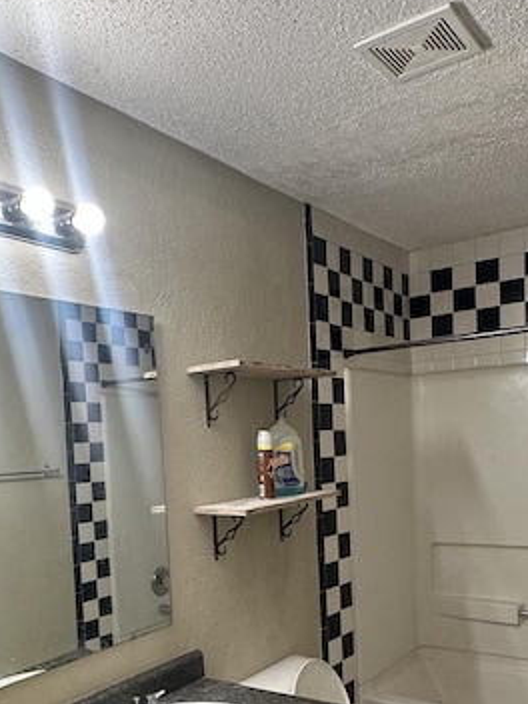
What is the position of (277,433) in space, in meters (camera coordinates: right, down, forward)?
(0.03, 0.26, 2.10)

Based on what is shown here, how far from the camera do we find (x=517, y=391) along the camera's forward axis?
3.06 meters

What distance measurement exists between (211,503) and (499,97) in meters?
1.28

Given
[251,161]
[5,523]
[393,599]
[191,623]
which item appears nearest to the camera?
[5,523]

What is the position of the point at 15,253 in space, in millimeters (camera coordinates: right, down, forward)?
(-557, -200, 1584)

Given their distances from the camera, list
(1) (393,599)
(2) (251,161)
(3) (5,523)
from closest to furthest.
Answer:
(3) (5,523), (2) (251,161), (1) (393,599)

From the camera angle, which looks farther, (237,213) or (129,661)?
(237,213)

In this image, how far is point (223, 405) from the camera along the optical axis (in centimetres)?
207

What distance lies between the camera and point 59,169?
1715mm

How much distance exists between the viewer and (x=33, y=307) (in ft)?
5.21

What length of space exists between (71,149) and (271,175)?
0.76 metres

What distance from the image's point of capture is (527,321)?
3041mm

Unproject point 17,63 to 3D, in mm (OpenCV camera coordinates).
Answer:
(-554, -609, 1675)

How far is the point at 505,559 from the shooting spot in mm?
2990

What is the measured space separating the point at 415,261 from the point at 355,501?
119 cm

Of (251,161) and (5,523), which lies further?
(251,161)

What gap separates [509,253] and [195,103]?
1.71 metres

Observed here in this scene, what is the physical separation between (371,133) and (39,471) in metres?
1.29

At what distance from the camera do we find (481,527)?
3051 mm

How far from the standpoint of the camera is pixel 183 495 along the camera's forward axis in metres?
1.89

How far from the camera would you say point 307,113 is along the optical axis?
1.97 m

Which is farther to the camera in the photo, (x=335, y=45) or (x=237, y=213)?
(x=237, y=213)

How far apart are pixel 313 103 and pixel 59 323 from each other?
33.3 inches
